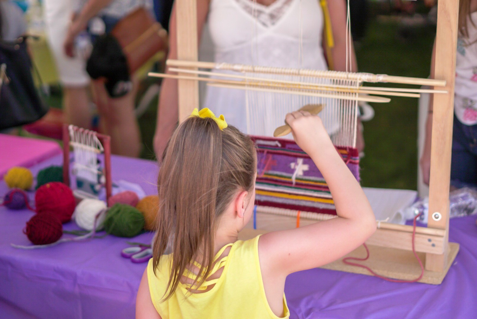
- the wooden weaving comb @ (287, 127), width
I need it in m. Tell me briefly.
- 0.05m or so.
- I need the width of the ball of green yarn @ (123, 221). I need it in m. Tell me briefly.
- I'd estimate 0.08m.
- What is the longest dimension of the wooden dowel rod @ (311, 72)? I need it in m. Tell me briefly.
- It's 0.60m long.
